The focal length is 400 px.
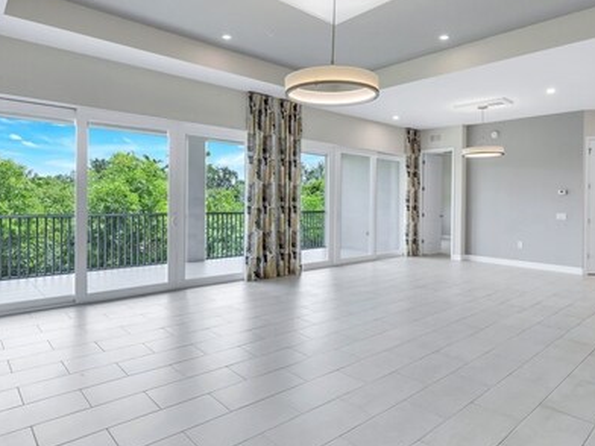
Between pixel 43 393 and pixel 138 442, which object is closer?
pixel 138 442

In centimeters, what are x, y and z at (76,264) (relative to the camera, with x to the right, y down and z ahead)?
(-257, 47, 493)

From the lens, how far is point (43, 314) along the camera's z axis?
4614 millimetres

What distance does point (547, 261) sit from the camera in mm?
7437

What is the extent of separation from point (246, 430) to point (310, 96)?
110 inches

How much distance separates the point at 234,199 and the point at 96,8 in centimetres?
314

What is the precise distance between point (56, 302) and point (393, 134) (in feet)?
22.9

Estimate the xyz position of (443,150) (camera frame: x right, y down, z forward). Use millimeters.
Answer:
(3404, -1676, 8883)

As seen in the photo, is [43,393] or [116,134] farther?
[116,134]

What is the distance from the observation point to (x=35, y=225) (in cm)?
555

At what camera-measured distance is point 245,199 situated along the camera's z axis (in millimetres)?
6380

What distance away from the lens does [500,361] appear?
3.20m

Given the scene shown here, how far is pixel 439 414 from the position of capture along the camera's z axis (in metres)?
2.45

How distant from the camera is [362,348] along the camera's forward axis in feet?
11.6

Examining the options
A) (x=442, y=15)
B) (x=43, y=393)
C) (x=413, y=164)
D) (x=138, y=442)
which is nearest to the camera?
(x=138, y=442)

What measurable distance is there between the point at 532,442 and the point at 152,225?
5.16m

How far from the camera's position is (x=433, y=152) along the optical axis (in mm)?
9160

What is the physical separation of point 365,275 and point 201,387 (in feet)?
14.6

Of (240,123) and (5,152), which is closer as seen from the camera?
(5,152)

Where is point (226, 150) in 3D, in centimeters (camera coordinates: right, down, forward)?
(-107, -115, 629)

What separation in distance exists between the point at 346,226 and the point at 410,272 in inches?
67.9

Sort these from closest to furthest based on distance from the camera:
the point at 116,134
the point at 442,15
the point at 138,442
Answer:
1. the point at 138,442
2. the point at 442,15
3. the point at 116,134

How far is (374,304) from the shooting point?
499 cm
